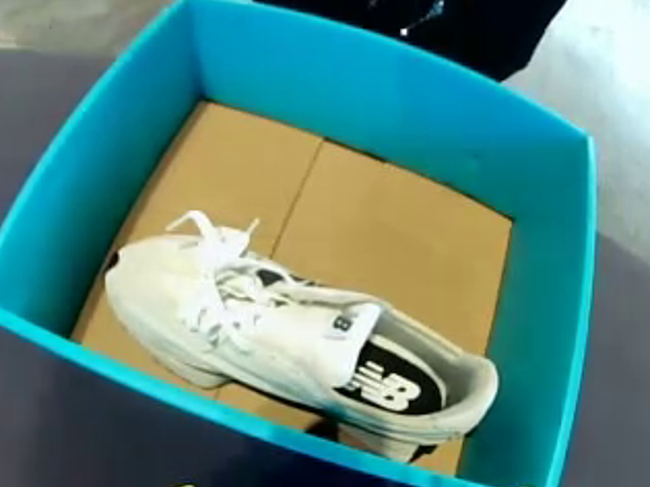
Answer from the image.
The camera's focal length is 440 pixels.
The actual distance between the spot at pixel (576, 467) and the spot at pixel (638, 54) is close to 3084 mm.
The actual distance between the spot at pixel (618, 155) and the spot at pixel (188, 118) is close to 1960 mm.
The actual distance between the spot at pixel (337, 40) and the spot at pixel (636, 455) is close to 508 mm.
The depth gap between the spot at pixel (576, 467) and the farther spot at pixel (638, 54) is 1881 mm.
